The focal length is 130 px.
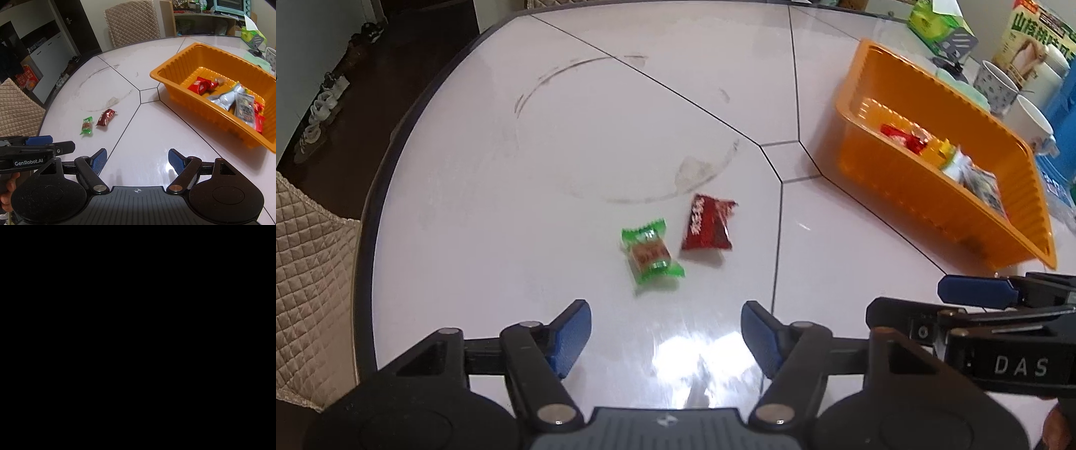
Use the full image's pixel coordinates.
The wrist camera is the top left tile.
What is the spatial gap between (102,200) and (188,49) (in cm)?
34.1

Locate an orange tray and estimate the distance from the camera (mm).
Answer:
(174, 69), 265 mm

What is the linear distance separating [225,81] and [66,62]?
114.92 inches

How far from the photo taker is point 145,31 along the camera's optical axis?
3.024 ft

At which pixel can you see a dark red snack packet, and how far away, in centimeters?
(105,117), 27.2 centimeters

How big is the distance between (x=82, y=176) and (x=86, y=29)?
120.94 inches

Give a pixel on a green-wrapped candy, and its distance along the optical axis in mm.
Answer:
(87,126), 272 mm

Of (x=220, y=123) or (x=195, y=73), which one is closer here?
(x=220, y=123)

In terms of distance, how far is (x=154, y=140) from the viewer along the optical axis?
0.233 m

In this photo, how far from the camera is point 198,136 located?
0.214 meters

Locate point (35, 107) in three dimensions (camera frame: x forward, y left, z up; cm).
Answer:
(71.9, 74.2, 9.0)

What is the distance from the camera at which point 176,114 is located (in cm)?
25.3

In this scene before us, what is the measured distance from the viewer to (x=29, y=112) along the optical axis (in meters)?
0.677

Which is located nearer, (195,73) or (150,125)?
(150,125)

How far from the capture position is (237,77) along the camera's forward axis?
0.810ft

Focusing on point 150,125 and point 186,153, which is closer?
point 186,153

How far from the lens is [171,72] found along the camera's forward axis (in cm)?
26.2

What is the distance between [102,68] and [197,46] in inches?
13.20

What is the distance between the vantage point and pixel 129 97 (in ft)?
1.032

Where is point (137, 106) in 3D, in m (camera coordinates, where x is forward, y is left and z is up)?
(0.290, 0.002, 0.030)
